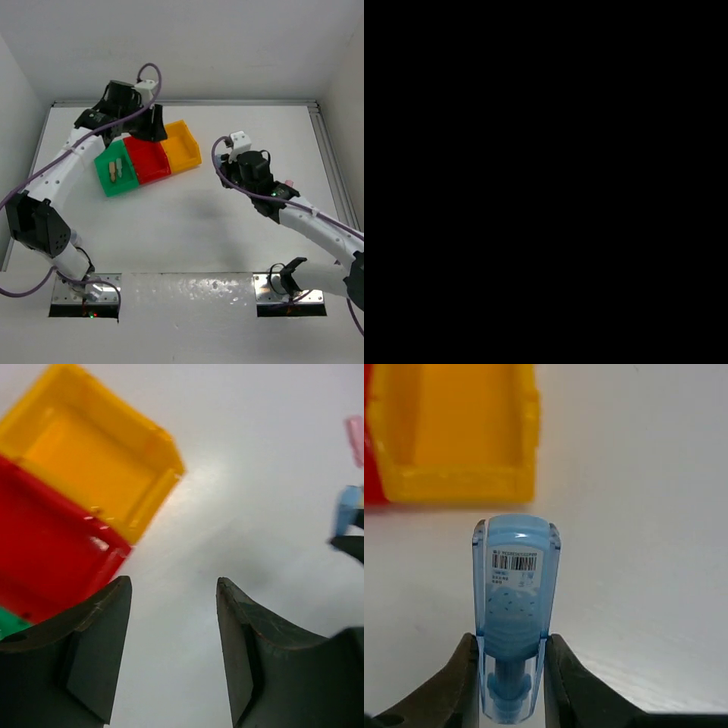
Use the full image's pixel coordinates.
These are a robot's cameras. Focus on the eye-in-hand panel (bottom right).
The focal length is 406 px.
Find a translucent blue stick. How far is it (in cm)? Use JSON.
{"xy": [514, 610], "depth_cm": 12.3}
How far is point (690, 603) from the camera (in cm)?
31.3
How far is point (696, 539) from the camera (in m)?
0.33
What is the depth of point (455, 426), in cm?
37.1
